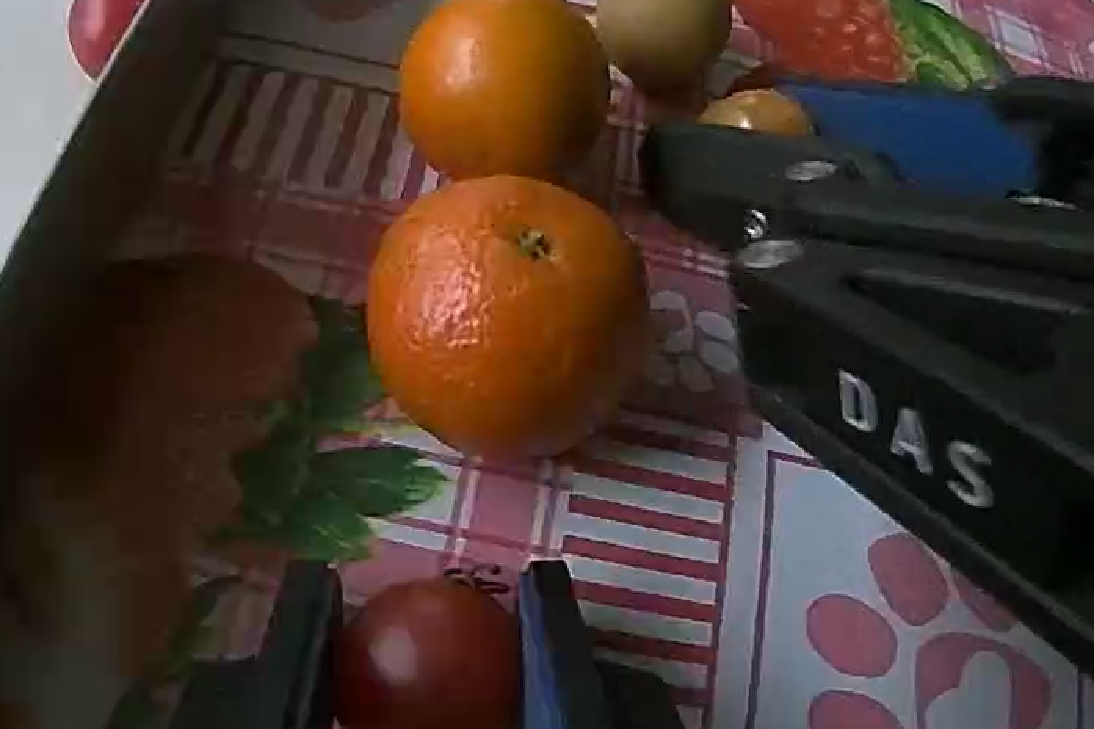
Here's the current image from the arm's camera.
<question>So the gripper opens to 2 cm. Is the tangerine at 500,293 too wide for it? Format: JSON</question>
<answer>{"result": true}</answer>
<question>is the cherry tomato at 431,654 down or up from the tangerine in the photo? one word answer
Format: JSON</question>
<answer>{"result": "down"}</answer>
